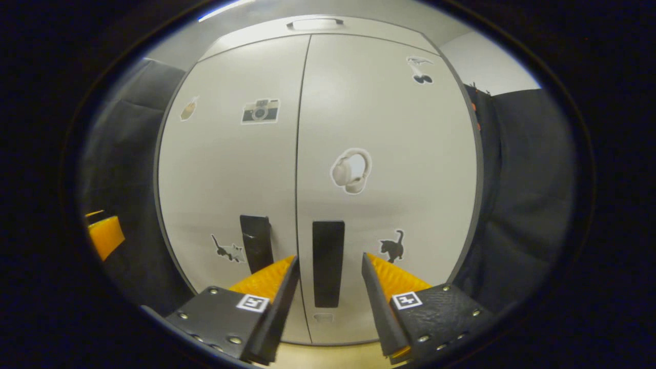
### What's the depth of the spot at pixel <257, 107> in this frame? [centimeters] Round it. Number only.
16

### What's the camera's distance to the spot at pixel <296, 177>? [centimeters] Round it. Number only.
17

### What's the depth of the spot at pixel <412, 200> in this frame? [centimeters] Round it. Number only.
17

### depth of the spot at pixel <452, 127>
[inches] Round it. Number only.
7

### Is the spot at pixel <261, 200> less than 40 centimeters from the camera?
yes

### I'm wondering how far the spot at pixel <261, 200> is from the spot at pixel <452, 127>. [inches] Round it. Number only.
11

